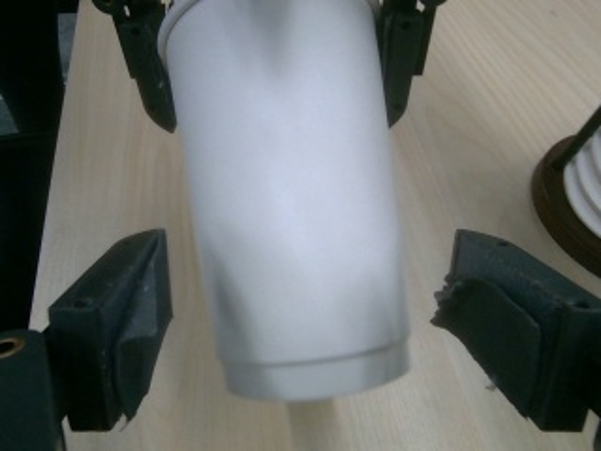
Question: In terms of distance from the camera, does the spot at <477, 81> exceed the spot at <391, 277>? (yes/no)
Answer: Yes

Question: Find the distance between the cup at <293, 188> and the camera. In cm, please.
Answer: 10.0 centimetres

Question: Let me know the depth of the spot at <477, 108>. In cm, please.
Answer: 28.0 centimetres

